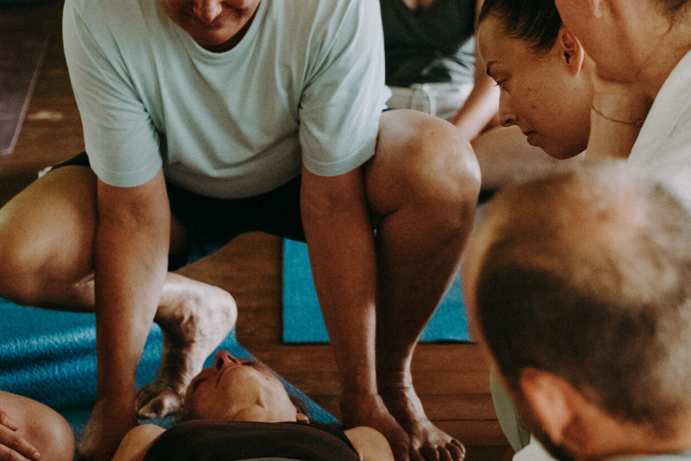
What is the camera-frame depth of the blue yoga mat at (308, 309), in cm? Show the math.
Edges: (283, 290), (463, 290)
Physical size parallel to the image plane ≈ 36.8 cm
Size in the image = 463 - 283 = 180 px
Focal length ≈ 1250 px
Depth = focal length * physical size / size in the image = 1250 * 36.8 / 180 = 255.6 cm
